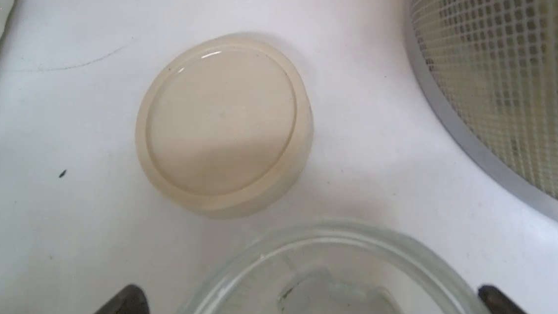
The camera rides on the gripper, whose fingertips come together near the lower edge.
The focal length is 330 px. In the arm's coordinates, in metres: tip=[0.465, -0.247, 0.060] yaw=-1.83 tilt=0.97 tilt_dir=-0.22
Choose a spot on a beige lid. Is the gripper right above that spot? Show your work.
Beige lid: pixel (225, 116)
Spot straight below the gripper: (316, 305)
Gap right in the image ≈ -0.046 m
Gap up in the image ≈ 0.079 m
Image right, in the arm's axes = (cos(yaw), sin(yaw)) = (cos(-1.83), sin(-1.83)) = (-0.256, -0.967)
Image up, in the arm's axes = (-sin(yaw), cos(yaw)) = (0.967, -0.256)
Move = gap right × image right + gap up × image up = -0.046 × (-0.256, -0.967) + 0.079 × (0.967, -0.256) = (0.088, 0.024) m
Target = tip + move = (0.465, -0.247) + (0.088, 0.024) = (0.553, -0.223) m
Distance to move = √(0.088² + 0.024²) = 0.091 m
Lined up (within 0.02 m)? 0.091 ≥ 0.02, so no
